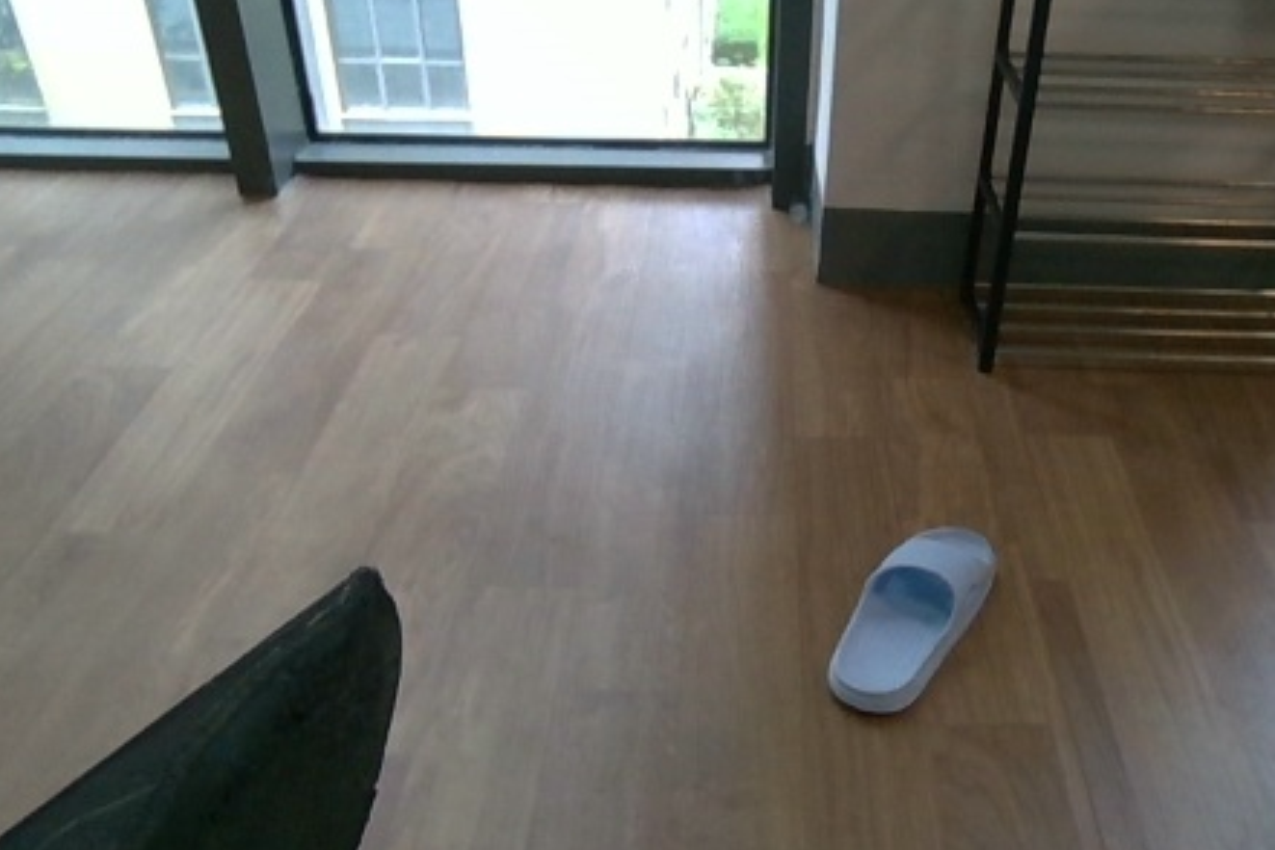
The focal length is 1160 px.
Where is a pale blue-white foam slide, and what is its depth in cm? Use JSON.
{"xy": [932, 582], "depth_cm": 94.2}
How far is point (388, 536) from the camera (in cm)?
103.3
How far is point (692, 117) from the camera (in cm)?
209.6
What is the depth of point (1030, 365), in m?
1.289
